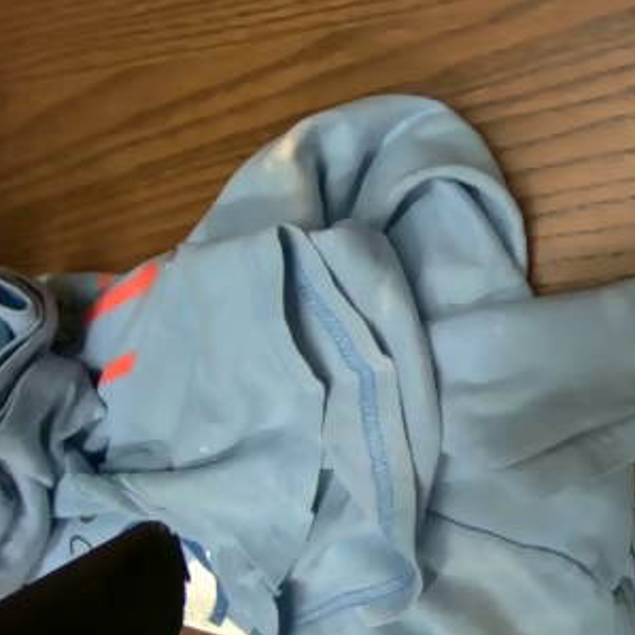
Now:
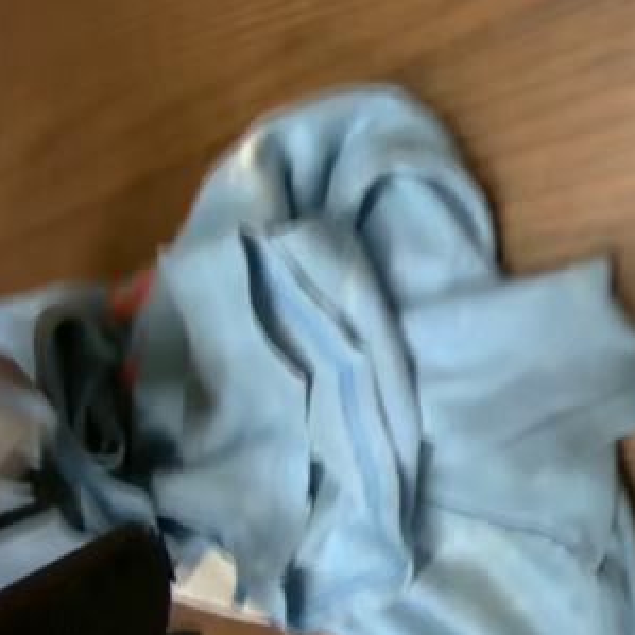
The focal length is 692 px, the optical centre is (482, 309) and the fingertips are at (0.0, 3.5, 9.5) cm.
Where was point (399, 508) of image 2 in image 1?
[414, 522]
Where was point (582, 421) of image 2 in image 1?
[606, 441]
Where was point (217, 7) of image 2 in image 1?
out of view
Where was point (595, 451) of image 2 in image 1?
[615, 471]
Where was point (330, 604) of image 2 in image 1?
[322, 619]
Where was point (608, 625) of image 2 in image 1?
out of view
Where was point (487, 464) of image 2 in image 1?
[504, 480]
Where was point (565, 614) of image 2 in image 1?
out of view
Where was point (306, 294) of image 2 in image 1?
[343, 296]
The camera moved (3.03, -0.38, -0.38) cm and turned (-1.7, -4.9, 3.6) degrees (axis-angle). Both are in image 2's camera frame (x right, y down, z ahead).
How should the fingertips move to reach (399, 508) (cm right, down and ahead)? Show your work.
Same point in image 1: (414, 522)
Lens distortion: small
Without the rotation = (414, 522) rotated by (1.7, 4.9, -3.6) degrees = (486, 501)
Disparity in x = 486 - 399 = 87 px
Pixels from centre = 486 - 482 = 4 px
Depth = (focal length * move right - pixels from centre * move ahead) / disparity = (692 * 3.03 - 4 * (-0.38)) / 87 = (2096.76 - (-1.52)) / 87 = 2098.28 / 87 = 24.1 cm
Right of the camera = (x - centre x) * depth / focal length = (399 - 482) * 24.1 / 692 = -2.9 cm
Down from the camera = (y - centre y) * depth / focal length = (508 - 309) * 24.1 / 692 = 6.9 cm
From the fingertips = (right, down, depth) - fingertips = (-2.9, 6.9, 24.1) - (0.0, 3.5, 9.5) = (-2.9, 3.4, 14.6) cm
Would the fingertips close on that exact spot? no
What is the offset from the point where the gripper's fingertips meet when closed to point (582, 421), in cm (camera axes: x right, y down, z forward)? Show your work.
Same point in image 1: (606, 441)
Lens distortion: small
Without the rotation = (606, 441) rotated by (1.7, 4.9, -3.6) degrees = (675, 412)
Disparity in x = 675 - 582 = 93 px
Pixels from centre = 675 - 482 = 193 px
Depth = (focal length * move right - pixels from centre * move ahead) / disparity = (692 * 3.03 - 193 * (-0.38)) / 93 = (2096.76 - (-73.34)) / 93 = 2170.1 / 93 = 23.3 cm
Right of the camera = (x - centre x) * depth / focal length = (582 - 482) * 23.3 / 692 = 3.4 cm
Down from the camera = (y - centre y) * depth / focal length = (421 - 309) * 23.3 / 692 = 3.8 cm
From the fingertips = (right, down, depth) - fingertips = (3.4, 3.8, 23.3) - (0.0, 3.5, 9.5) = (3.4, 0.3, 13.8) cm
Would the fingertips close on that exact spot? no
